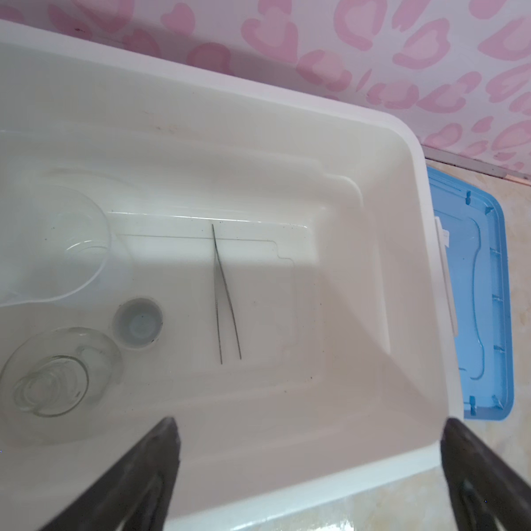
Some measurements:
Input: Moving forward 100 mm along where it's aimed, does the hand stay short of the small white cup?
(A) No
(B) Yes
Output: (B) Yes
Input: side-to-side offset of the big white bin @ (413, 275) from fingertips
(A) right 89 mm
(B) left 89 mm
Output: (A) right 89 mm
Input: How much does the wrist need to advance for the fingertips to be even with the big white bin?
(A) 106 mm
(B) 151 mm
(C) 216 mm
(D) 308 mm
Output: (B) 151 mm
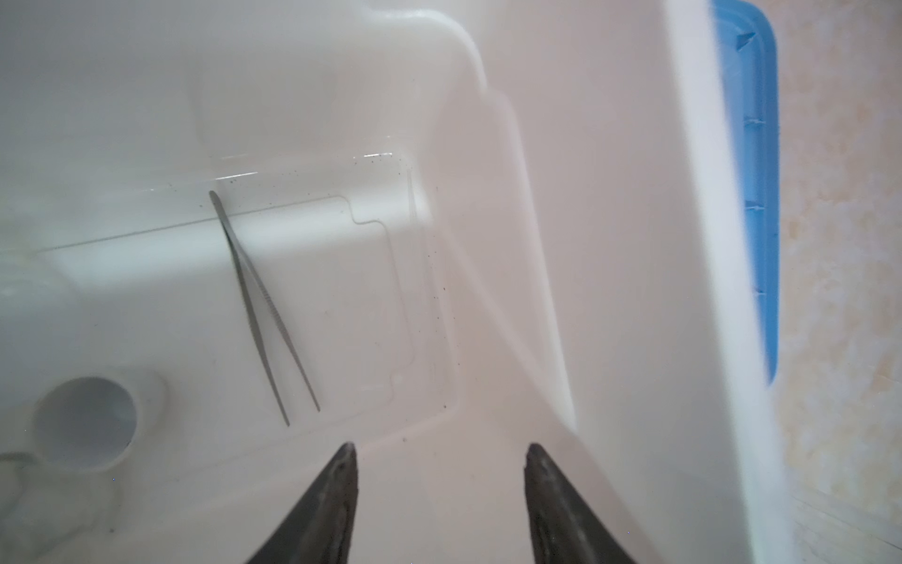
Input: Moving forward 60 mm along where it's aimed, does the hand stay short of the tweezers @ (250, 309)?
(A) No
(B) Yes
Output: (B) Yes
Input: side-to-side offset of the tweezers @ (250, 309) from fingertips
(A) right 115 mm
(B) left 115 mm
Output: (B) left 115 mm
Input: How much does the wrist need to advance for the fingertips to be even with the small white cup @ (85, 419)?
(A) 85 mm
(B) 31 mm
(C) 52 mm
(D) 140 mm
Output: (C) 52 mm
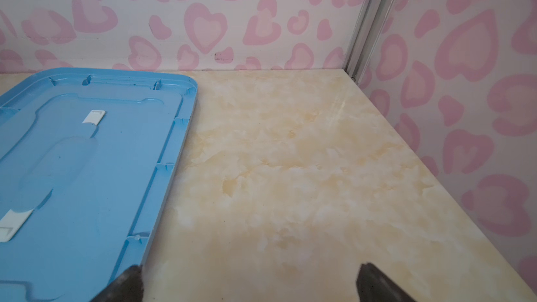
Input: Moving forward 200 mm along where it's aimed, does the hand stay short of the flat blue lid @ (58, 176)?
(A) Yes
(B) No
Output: (B) No
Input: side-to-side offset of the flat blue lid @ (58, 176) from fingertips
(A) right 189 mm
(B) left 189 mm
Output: (B) left 189 mm
